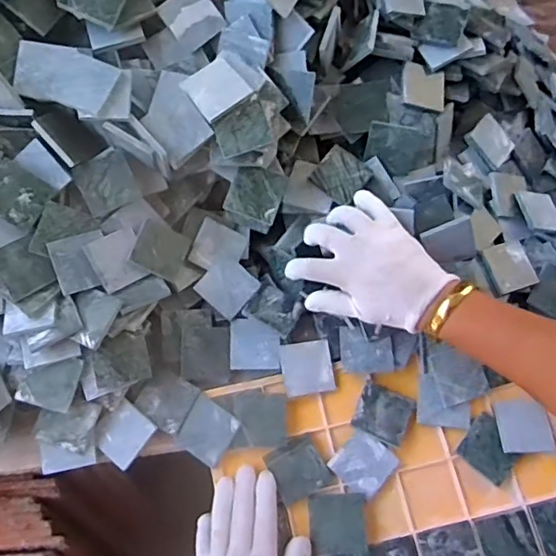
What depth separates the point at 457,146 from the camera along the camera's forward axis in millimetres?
627

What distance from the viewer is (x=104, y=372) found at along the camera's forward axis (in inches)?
20.12

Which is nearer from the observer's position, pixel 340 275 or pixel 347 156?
pixel 340 275

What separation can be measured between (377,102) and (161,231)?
0.835ft

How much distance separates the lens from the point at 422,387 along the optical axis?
52.9cm

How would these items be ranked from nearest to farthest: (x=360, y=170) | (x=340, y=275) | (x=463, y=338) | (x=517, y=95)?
(x=463, y=338)
(x=340, y=275)
(x=360, y=170)
(x=517, y=95)

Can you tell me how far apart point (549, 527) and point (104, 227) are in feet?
1.601

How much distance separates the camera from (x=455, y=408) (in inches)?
20.55

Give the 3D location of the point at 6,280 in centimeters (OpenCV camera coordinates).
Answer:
(-24.7, 0.2, 50.7)

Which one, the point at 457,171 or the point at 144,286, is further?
the point at 457,171

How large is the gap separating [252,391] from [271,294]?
0.095 metres

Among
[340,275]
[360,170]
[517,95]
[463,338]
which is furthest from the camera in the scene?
[517,95]

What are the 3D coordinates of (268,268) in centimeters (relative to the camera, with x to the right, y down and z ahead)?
(-1.0, -1.1, 59.1)

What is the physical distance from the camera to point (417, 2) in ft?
1.897

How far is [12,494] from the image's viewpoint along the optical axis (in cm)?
64.5

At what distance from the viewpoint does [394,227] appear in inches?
20.37

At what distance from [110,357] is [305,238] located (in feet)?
0.705

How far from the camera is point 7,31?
507mm

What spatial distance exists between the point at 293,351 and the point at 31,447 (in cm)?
26.6

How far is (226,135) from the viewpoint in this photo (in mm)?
506

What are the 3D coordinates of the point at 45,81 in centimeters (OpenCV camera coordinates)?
(-20.8, -17.6, 49.9)

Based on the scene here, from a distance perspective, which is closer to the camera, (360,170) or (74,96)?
(74,96)

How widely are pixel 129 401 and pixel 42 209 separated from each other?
19.7 cm
